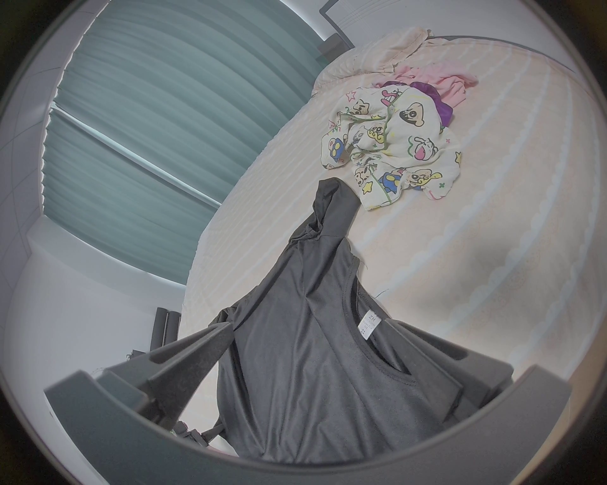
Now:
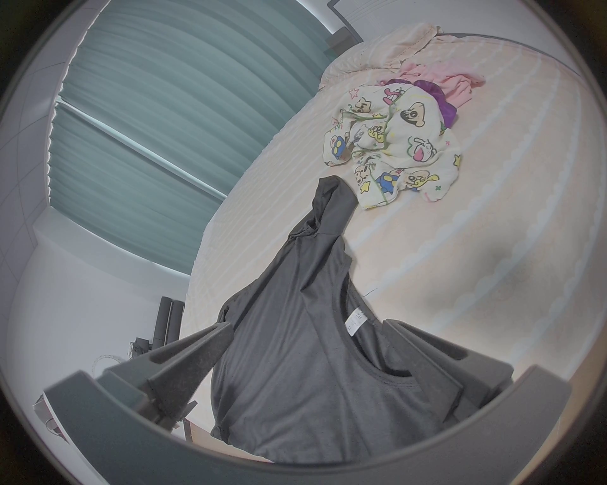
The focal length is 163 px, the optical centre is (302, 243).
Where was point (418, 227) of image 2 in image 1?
[424, 224]
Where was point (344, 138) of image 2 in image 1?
[343, 140]
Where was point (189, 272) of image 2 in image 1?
[184, 282]
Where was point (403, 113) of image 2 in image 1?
[402, 113]
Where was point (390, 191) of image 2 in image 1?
[393, 191]
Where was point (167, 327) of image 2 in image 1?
[163, 339]
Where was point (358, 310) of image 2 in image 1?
[370, 312]
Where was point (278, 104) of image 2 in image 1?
[270, 111]
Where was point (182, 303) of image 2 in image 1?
[178, 314]
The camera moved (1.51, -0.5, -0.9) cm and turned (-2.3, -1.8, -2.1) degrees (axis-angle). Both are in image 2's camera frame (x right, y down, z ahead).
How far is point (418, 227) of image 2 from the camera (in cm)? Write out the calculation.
In image 1: (424, 224)
Lens distortion: too large to triangulate
Depth ≈ 18.5 cm
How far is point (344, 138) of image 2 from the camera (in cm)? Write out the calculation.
In image 1: (343, 140)
Lens distortion: too large to triangulate
Depth ≈ 29.1 cm
